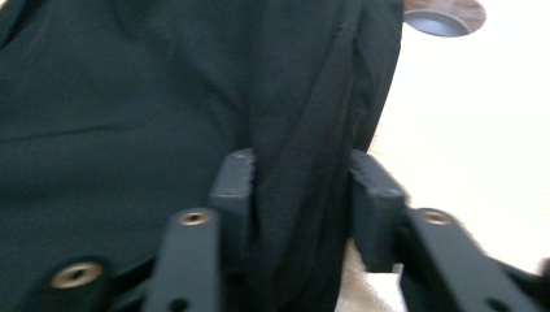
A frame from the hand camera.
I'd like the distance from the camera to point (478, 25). 6.4 in
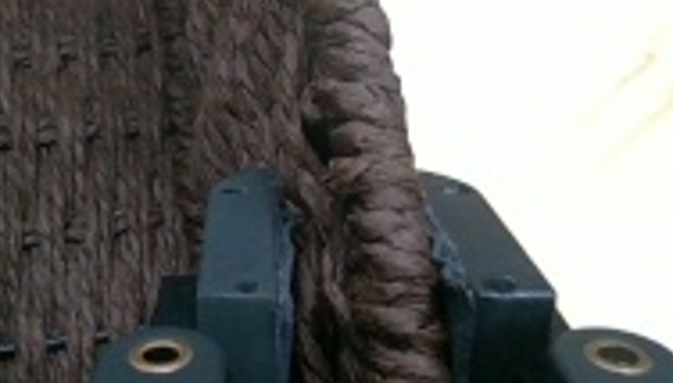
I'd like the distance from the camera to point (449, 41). 9.8 in
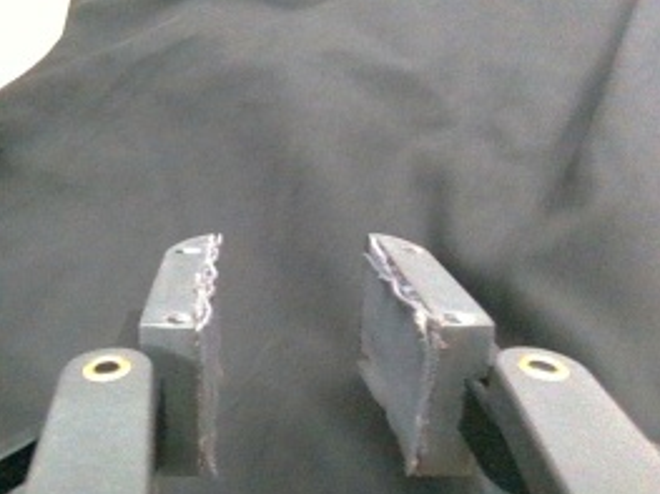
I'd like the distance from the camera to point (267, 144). 8.2 in
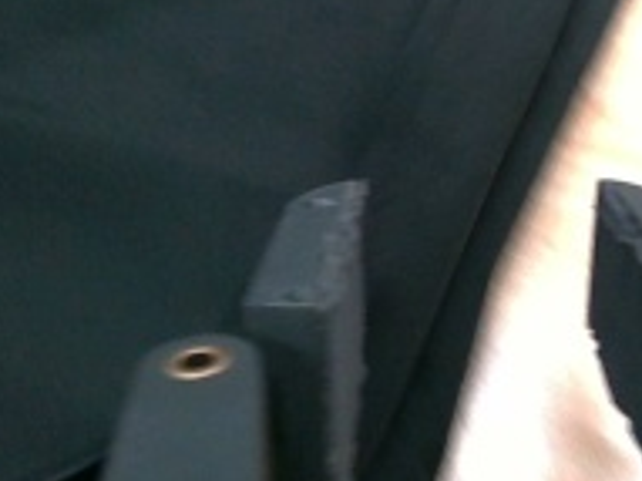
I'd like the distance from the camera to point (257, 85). 6.8 in
